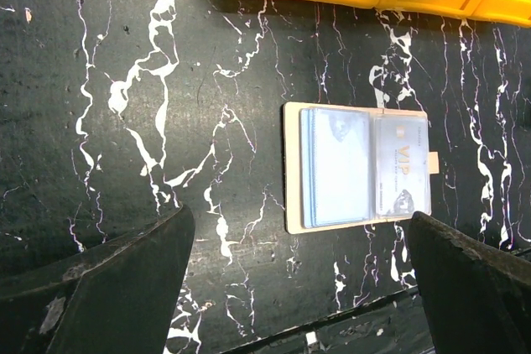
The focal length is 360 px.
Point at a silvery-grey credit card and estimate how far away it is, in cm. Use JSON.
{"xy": [400, 130], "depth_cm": 33.4}
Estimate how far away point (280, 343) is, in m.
0.286
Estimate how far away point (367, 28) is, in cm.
33.1
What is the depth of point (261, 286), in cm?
27.7
